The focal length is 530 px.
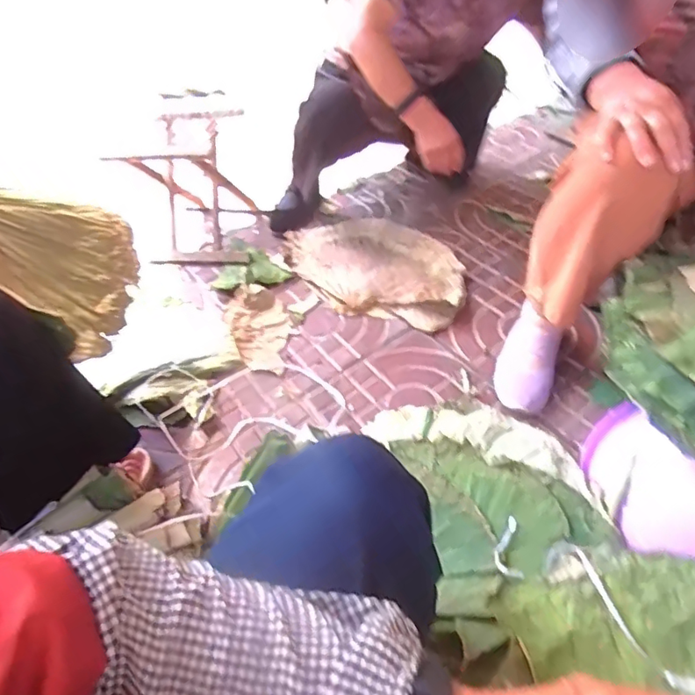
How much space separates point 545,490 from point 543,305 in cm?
28.8

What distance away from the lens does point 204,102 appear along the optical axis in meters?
2.110

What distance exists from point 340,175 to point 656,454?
111.5 cm

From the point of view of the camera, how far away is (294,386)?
1083 mm

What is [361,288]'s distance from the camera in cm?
120.9

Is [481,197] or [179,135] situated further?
[481,197]

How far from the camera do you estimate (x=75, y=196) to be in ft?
4.072

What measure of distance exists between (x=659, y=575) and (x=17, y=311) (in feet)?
2.337

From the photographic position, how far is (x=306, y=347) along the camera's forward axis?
114.4 cm

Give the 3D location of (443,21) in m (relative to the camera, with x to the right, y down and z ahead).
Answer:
(0.207, -0.702, 1.150)

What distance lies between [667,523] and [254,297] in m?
0.883

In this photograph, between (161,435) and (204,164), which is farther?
(204,164)

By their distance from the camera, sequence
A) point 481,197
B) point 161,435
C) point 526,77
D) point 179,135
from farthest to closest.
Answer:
point 526,77
point 481,197
point 179,135
point 161,435

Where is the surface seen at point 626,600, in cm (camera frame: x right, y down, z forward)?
(23.3, 21.2, 44.7)

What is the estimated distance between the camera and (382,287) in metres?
1.200

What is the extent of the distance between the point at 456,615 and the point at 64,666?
51.0 cm

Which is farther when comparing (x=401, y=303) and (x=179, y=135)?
(x=179, y=135)

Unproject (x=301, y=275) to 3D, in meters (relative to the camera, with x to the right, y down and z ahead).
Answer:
(-0.114, -0.180, 1.324)

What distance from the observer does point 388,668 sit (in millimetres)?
286

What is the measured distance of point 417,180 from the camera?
161.3 centimetres

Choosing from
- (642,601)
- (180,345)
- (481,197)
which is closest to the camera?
(642,601)

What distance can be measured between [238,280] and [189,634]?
108.1 cm

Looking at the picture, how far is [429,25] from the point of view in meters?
1.150
